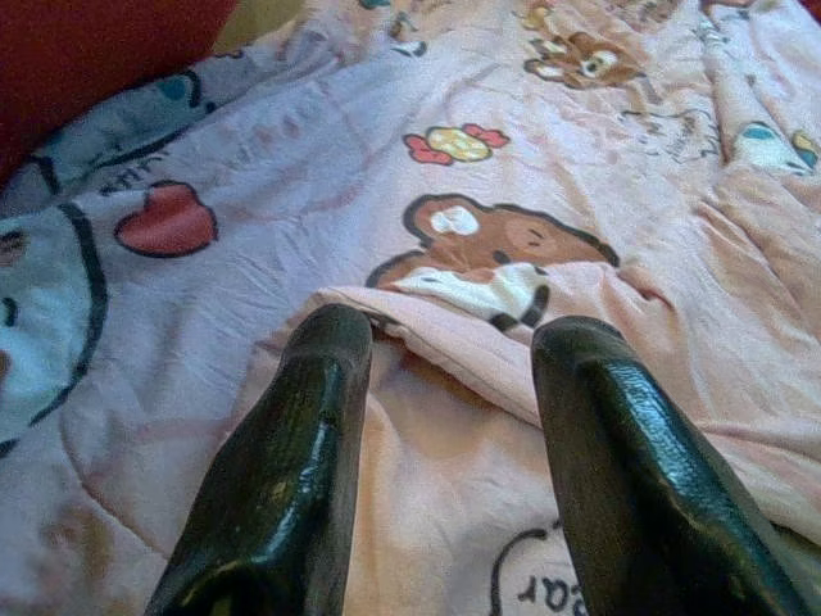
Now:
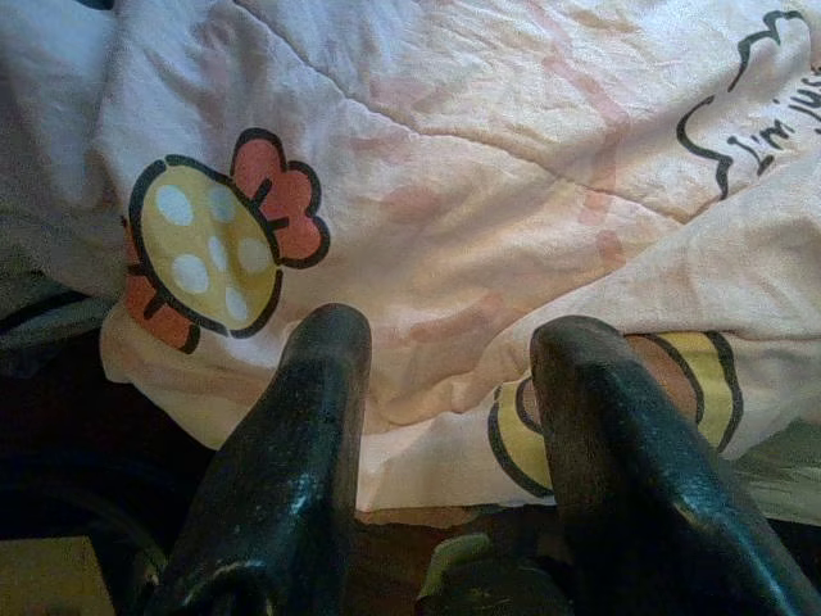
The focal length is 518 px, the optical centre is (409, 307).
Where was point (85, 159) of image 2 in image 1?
out of view
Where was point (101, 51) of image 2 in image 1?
out of view
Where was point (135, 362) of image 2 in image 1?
out of view
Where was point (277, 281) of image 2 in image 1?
out of view
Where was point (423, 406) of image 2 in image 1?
out of view
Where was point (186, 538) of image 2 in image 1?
on the gripper
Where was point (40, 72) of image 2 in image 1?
out of view
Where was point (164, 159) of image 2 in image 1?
out of view
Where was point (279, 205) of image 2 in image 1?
out of view
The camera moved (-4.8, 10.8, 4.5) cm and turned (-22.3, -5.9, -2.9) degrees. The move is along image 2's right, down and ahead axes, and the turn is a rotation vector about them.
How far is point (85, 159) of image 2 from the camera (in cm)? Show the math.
Same point in image 1: out of view, so can't triangulate
Depth by eye ~ 20.1 cm
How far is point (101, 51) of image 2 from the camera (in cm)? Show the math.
Same point in image 1: out of view, so can't triangulate
Depth by eye ~ 21.5 cm
